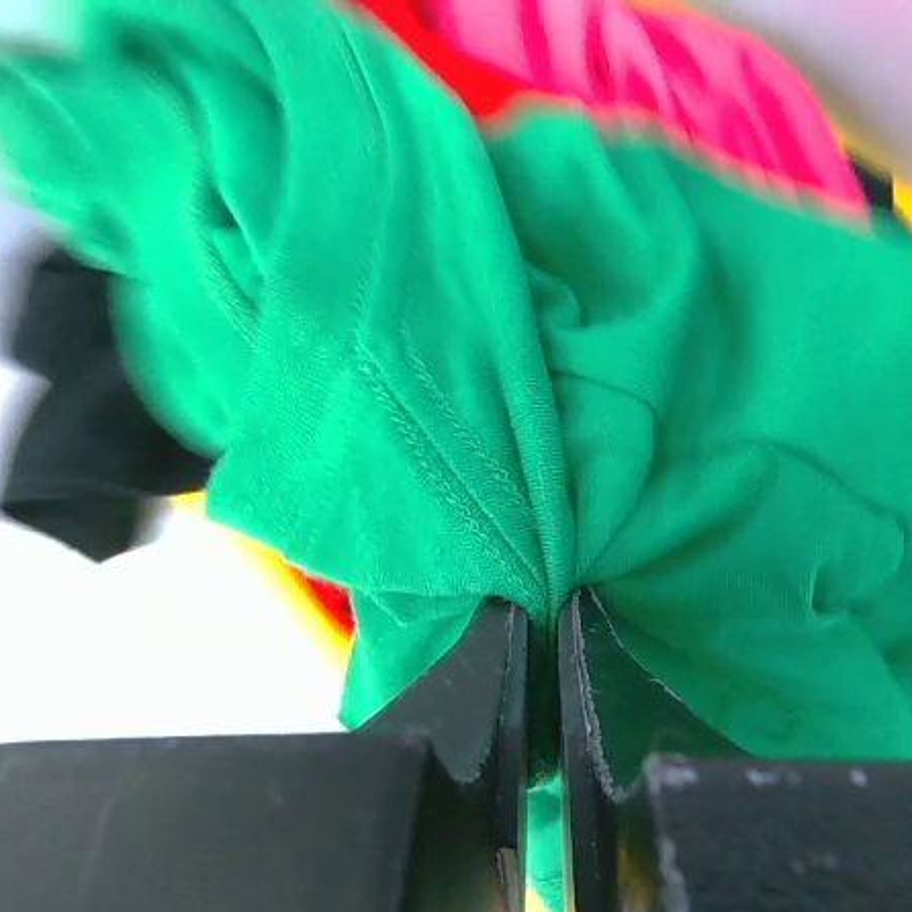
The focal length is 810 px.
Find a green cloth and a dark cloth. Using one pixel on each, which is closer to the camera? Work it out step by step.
Green cloth: pixel (524, 362), depth ≈ 12.0 cm
Dark cloth: pixel (93, 459), depth ≈ 27.4 cm
Depths: 12.0 < 27.4
Closer: green cloth
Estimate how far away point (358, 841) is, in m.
0.032
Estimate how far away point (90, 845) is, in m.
0.031
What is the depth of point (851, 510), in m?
0.135
